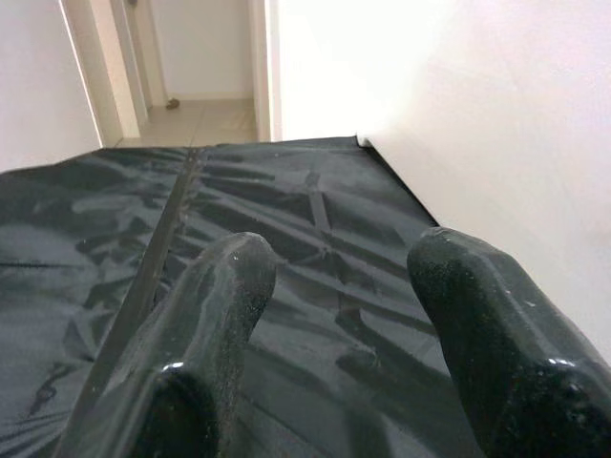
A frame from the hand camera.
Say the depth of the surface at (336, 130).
0.585m.

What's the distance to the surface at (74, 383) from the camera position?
0.202m.

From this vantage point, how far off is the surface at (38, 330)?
0.228m.

